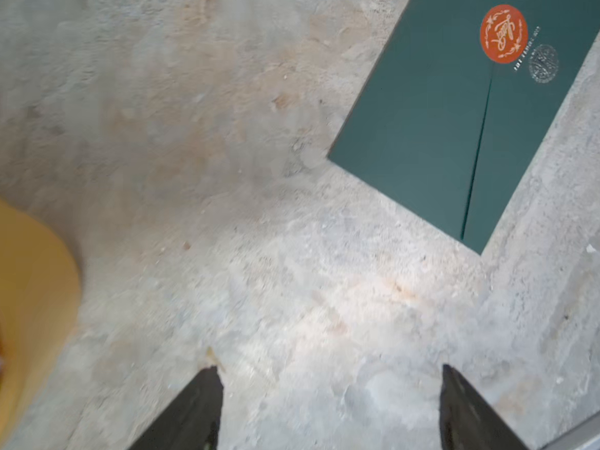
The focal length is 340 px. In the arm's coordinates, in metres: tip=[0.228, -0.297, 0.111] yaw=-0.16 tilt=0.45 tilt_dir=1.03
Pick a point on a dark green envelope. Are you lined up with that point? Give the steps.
Dark green envelope: pixel (492, 103)
Going straight down, the gripper lands at: (301, 269)
Offset right in the picture ≈ 0.112 m
Offset up in the picture ≈ 0.088 m
Picture right, in the arm's axes = (cos(yaw), sin(yaw)) = (cos(-0.16), sin(-0.16)) = (0.987, -0.159)
Picture up, in the arm's axes = (-sin(yaw), cos(yaw)) = (0.159, 0.987)
Move = offset right × picture right + offset up × picture up = 0.112 × (0.987, -0.159) + 0.088 × (0.159, 0.987) = (0.125, 0.069) m
Target = tip + move = (0.228, -0.297) + (0.125, 0.069) = (0.353, -0.228) m
Distance to move = √(0.125² + 0.069²) = 0.143 m
Lined up (within 0.02 m)? 0.143 ≥ 0.02, so no
